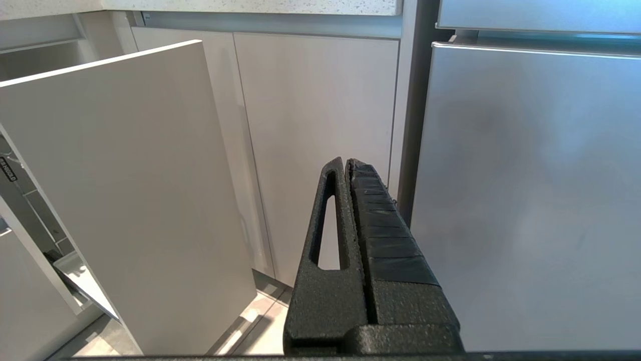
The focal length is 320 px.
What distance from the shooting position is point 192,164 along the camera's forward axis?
59.3cm

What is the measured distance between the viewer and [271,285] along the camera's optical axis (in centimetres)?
102.4

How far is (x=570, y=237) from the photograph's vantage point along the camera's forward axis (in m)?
0.374

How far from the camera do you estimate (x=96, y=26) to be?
0.710 m

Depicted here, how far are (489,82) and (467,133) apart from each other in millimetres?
62

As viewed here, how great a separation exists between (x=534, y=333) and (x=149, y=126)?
26.02 inches

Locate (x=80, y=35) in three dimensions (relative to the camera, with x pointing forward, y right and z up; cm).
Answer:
(69.4, -50.9, 31.9)

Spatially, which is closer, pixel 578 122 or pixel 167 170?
pixel 578 122

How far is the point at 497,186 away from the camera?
1.283 ft

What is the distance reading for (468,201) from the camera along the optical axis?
42.0 centimetres

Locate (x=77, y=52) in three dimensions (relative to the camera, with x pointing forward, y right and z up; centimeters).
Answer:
(69.6, -51.7, 28.2)

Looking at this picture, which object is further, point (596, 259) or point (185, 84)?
point (185, 84)

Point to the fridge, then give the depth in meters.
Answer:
(531, 190), 0.372 meters

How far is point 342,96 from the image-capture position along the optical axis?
20.66 inches

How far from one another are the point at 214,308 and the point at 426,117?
2.072 ft

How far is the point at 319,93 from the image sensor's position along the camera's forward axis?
1.789 ft

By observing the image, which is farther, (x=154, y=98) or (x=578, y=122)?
(x=154, y=98)
